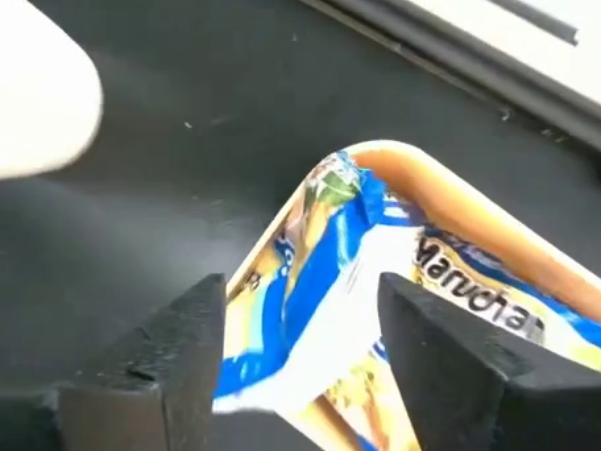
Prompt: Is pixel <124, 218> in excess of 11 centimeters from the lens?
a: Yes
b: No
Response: a

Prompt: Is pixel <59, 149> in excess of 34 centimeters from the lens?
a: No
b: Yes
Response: a

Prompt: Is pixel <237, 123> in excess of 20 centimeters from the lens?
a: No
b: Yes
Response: b

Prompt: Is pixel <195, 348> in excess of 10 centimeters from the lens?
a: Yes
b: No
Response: b

